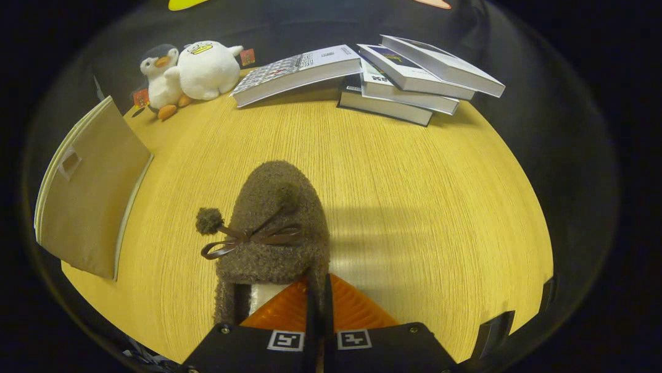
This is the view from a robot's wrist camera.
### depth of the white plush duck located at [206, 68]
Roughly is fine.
0.30 metres

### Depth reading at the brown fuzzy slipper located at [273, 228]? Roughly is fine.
0.13 metres

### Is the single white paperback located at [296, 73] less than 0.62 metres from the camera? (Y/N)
Y

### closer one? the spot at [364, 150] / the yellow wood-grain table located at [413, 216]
The yellow wood-grain table located at [413, 216]

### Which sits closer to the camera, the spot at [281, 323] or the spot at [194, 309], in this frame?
The spot at [281, 323]

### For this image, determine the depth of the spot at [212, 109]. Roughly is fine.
0.35 metres

